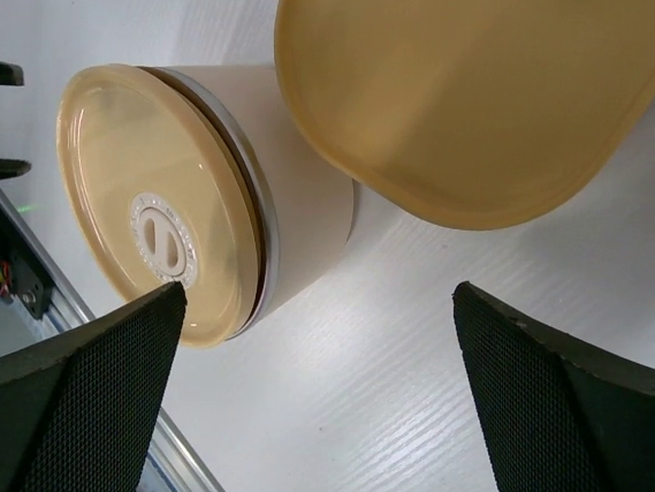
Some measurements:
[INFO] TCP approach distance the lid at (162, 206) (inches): 1.5
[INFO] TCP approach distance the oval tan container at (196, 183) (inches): 1.2
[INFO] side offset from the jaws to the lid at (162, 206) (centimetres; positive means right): -6.0
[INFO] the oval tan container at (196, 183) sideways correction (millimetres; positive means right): -42
